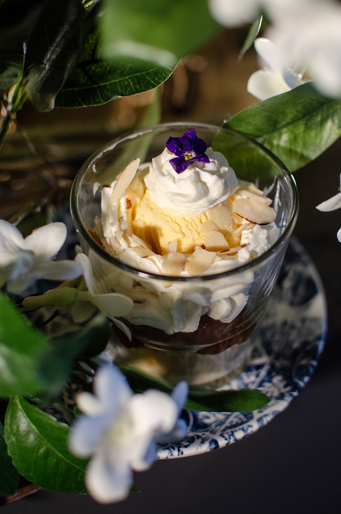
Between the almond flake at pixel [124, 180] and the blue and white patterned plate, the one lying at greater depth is the blue and white patterned plate.
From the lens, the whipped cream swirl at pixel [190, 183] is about 220 millimetres away.
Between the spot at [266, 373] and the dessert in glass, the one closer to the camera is the dessert in glass.
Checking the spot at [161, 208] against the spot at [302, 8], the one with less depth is the spot at [302, 8].
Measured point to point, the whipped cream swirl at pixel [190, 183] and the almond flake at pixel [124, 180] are 26 millimetres apart.
